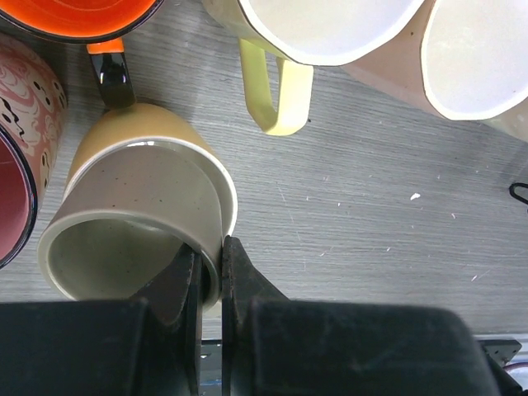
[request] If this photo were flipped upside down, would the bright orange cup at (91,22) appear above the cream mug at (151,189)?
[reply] No
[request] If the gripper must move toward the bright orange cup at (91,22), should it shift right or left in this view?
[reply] Left
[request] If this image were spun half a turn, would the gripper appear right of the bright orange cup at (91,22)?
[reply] No
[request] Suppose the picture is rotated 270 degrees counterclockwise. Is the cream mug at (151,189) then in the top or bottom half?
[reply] Top
